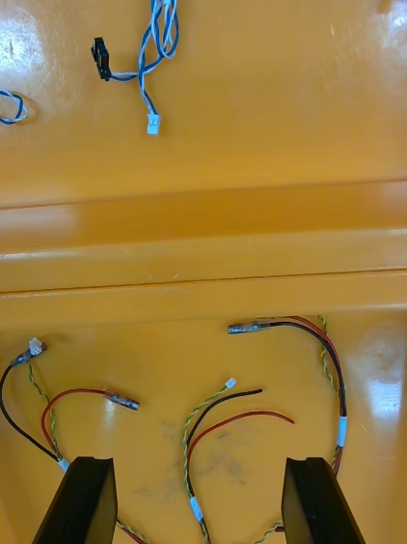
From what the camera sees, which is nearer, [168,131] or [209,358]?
[168,131]

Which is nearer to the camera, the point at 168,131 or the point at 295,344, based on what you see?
the point at 168,131

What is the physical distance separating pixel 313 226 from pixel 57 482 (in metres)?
0.243

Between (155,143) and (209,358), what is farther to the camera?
(209,358)

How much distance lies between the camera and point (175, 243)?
127mm

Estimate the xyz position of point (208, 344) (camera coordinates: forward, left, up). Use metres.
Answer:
(0.211, -0.003, -0.040)

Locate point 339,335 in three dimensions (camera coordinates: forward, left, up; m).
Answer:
(0.208, -0.075, -0.035)

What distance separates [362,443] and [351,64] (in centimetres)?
21.2

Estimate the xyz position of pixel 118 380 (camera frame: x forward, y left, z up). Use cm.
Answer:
(22.1, 5.0, -6.3)

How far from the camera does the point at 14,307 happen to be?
0.136m

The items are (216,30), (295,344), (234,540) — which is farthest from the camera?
(234,540)

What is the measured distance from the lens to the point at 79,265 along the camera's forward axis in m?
0.130

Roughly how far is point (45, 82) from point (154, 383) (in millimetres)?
162

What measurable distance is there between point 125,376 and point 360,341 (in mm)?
134

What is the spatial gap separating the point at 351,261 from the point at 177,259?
5.8 cm

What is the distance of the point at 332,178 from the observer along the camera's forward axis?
7.06 inches

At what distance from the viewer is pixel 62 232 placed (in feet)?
0.479

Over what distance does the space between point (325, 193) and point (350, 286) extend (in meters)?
0.058

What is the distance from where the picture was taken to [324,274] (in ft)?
0.423

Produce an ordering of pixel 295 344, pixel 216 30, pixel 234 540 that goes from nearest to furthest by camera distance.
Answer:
pixel 216 30 → pixel 295 344 → pixel 234 540

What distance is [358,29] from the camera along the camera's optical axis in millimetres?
158

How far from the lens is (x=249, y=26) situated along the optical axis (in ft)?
0.519

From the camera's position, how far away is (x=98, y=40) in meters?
0.146
